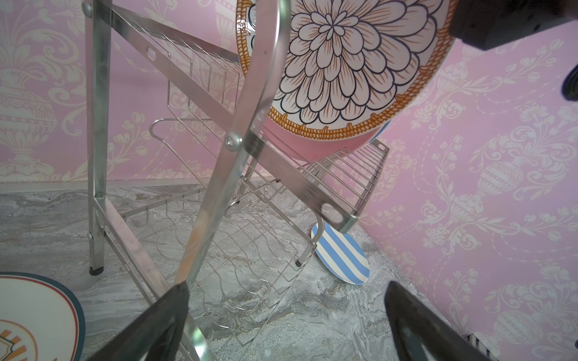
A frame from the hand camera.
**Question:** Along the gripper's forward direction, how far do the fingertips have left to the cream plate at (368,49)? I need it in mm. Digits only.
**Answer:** 167

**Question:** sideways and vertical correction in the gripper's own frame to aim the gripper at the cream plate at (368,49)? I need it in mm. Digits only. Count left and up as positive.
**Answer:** -80, 103

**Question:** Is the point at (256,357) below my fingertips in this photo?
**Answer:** yes

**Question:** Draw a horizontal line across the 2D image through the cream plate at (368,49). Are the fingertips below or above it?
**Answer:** below

